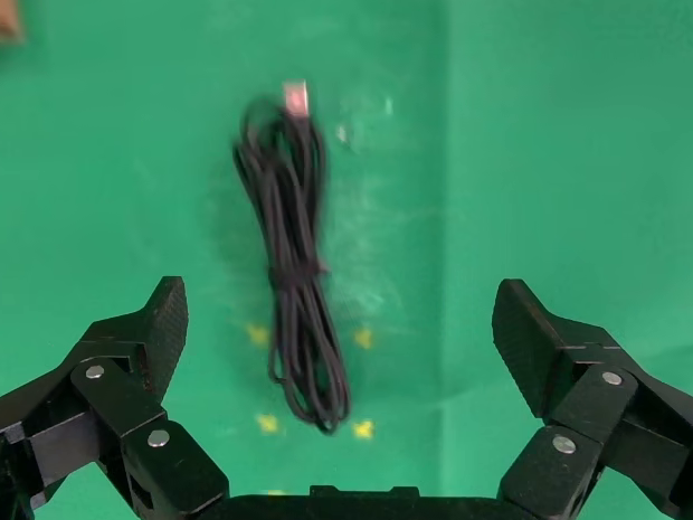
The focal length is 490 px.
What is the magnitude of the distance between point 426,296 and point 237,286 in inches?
4.26

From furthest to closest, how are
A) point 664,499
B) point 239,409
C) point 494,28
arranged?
1. point 239,409
2. point 494,28
3. point 664,499

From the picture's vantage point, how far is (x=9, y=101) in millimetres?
263

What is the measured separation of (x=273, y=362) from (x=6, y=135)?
0.670 ft

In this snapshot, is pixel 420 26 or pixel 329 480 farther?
pixel 329 480

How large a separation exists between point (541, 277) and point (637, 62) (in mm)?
112

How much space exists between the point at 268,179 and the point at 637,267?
7.77 inches

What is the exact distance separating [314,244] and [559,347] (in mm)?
162

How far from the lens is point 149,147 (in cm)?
26.3

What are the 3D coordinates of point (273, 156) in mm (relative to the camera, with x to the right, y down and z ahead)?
(-39, -54, 253)

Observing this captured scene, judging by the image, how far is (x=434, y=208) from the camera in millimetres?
261

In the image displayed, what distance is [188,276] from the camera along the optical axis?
0.282 metres

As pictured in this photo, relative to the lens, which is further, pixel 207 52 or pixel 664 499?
pixel 207 52

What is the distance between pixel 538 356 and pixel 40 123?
281 millimetres

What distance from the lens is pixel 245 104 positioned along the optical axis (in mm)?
254

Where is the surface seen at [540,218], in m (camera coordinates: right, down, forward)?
(0.100, -0.021, 0.259)

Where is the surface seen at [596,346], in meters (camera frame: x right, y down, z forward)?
(0.061, 0.021, 0.122)

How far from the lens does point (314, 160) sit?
256 mm

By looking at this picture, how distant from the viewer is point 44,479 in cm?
9.6

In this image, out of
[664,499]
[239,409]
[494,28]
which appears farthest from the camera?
[239,409]

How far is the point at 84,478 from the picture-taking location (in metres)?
0.329

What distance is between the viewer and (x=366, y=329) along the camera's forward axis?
0.283 metres

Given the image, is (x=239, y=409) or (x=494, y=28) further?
(x=239, y=409)
